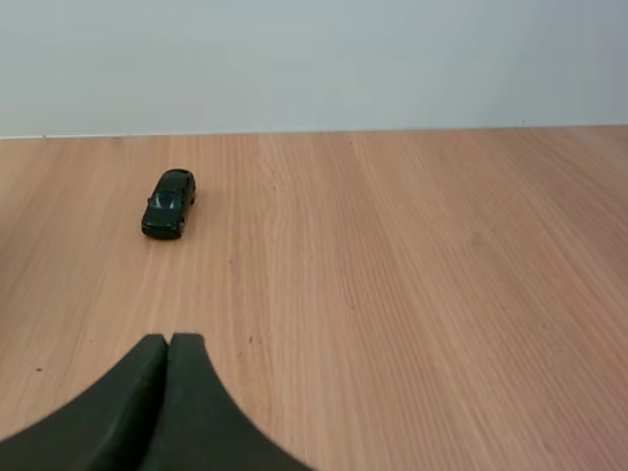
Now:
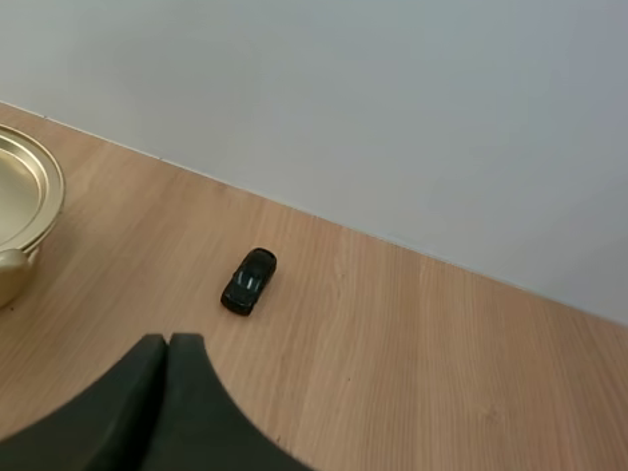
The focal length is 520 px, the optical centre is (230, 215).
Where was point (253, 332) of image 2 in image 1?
[189, 251]
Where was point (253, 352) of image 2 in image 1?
[195, 268]
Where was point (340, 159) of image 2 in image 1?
[225, 58]
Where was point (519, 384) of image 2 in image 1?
[492, 204]
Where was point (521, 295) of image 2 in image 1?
[462, 132]
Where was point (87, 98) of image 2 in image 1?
out of view
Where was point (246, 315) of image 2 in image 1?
[177, 238]
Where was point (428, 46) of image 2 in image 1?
out of view
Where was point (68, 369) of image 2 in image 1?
out of view
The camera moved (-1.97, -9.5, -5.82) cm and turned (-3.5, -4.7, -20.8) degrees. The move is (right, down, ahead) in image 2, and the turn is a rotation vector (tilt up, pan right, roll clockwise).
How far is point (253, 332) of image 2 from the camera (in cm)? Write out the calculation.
Match in image 1: (189, 251)
Lens distortion: small
Without the rotation = (189, 251) rotated by (3.5, 4.7, 20.8) degrees = (227, 211)
Parallax in y = 211 - 332 = -121 px
Pixels from centre = 211 - 215 = -4 px
Depth = (focal length · move down - pixels from centre · move ahead) / parallax = (520 · (-9.5) - (-4) · (-5.82)) / (-121) = (-4940 - 23.28) / (-121) = -4963.28 / (-121) = 41.0 cm
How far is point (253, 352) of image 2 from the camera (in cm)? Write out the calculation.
Match in image 1: (195, 268)
Lens distortion: small
Without the rotation = (195, 268) rotated by (3.5, 4.7, 20.8) degrees = (226, 228)
Parallax in y = 228 - 352 = -124 px
Pixels from centre = 228 - 215 = 13 px
Depth = (focal length · move down - pixels from centre · move ahead) / parallax = (520 · (-9.5) - 13 · (-5.82)) / (-124) = (-4940 - (-75.66)) / (-124) = -4864.34 / (-124) = 39.2 cm
